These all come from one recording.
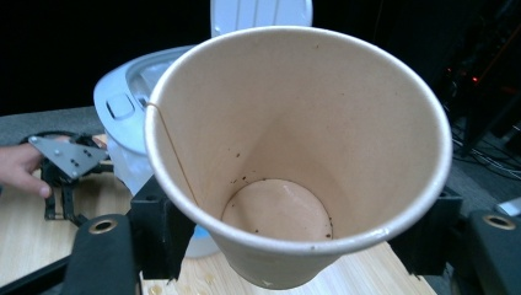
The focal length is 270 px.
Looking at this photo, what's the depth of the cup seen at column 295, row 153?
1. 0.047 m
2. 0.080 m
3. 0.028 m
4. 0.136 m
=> 4
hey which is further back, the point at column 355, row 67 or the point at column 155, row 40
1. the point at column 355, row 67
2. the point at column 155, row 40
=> 2
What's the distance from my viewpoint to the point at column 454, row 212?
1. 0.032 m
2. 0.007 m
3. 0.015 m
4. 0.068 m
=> 4
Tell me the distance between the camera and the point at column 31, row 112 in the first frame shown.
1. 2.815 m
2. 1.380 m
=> 2
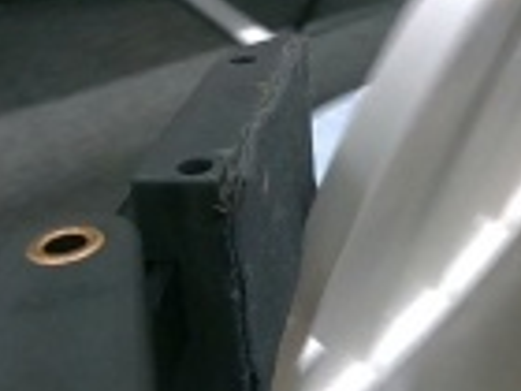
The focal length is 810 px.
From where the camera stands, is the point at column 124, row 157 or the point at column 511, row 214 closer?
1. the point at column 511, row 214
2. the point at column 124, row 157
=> 1
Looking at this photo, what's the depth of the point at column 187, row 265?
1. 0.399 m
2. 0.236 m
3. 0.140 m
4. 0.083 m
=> 4
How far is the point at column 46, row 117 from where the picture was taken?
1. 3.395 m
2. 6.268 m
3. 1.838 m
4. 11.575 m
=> 3
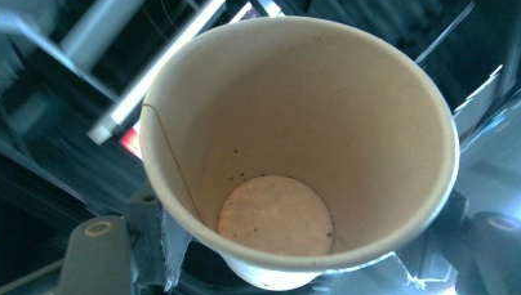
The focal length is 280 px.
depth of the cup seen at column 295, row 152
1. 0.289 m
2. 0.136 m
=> 2
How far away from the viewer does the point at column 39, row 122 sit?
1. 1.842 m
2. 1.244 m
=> 1
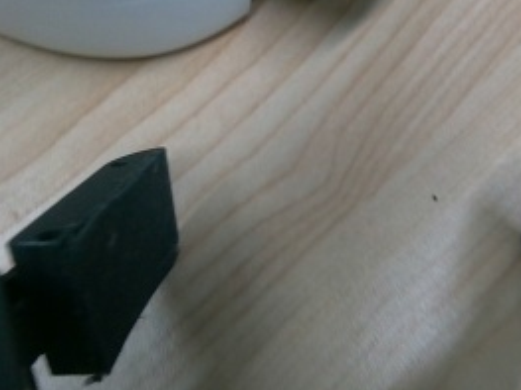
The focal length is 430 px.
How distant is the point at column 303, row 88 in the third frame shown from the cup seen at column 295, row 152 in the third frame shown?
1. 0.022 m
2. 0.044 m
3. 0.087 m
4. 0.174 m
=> 2
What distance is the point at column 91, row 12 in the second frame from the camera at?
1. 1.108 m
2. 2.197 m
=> 2
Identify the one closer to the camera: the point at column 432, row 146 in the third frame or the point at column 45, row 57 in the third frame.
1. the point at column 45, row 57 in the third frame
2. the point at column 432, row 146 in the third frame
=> 2
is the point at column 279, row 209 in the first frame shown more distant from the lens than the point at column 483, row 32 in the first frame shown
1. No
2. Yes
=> 1
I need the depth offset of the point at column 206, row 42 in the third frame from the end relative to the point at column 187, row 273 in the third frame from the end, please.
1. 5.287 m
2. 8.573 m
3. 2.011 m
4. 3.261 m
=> 3
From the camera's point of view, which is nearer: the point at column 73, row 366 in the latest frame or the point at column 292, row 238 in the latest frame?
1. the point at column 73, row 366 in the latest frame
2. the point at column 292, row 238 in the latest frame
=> 1
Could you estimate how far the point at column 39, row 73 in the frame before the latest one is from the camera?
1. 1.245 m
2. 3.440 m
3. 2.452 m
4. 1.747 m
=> 4
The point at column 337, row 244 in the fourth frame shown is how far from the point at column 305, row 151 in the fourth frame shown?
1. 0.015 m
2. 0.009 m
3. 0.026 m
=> 3
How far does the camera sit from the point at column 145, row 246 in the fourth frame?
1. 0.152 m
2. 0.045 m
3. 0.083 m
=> 3
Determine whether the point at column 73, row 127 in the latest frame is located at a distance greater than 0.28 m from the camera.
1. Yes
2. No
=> 2
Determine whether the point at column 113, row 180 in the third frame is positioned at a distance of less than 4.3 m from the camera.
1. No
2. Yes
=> 2
